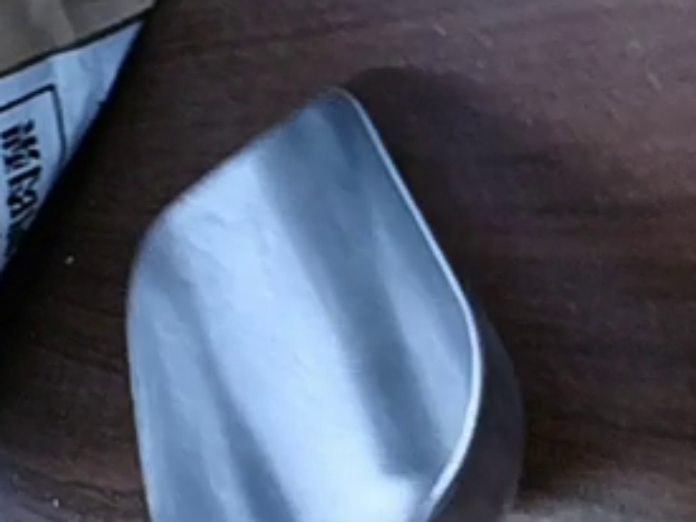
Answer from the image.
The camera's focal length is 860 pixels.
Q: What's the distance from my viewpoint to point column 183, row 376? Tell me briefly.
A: Along the camera's viewing axis, point column 183, row 376 is 149 millimeters out.
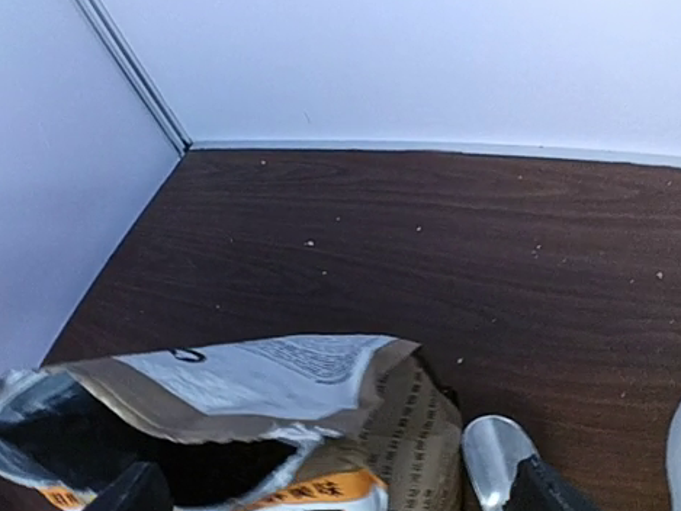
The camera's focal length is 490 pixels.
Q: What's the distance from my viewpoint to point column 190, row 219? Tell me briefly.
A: Along the camera's viewing axis, point column 190, row 219 is 740 millimeters out.
